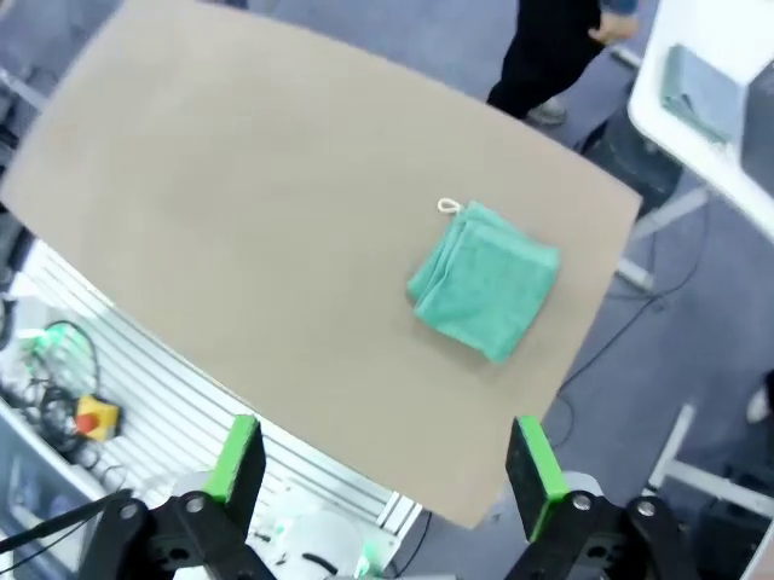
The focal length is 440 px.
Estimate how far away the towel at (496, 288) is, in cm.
62.9
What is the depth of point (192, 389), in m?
0.764
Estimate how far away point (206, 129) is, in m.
0.676
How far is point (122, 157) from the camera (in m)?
0.678
